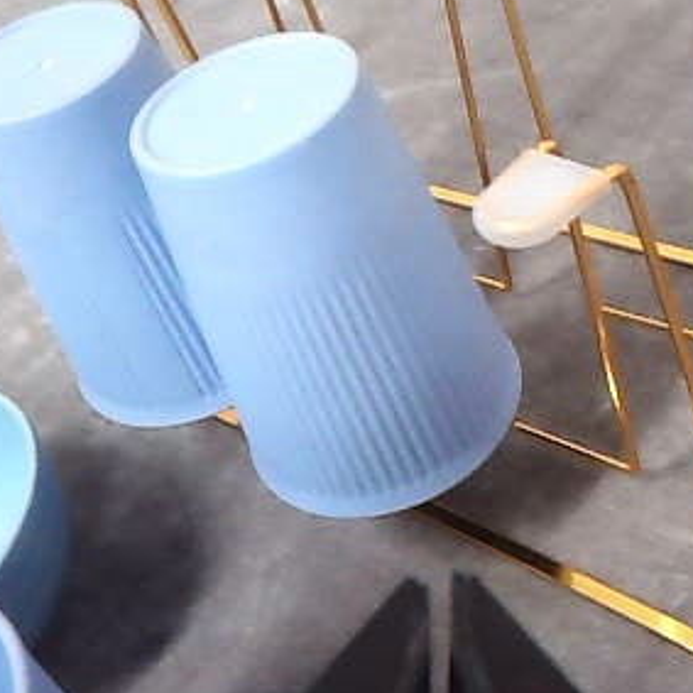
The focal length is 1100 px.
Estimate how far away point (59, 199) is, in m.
0.292
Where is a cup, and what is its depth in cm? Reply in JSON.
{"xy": [368, 363], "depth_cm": 26.9}
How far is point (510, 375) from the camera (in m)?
0.308
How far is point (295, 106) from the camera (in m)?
0.246
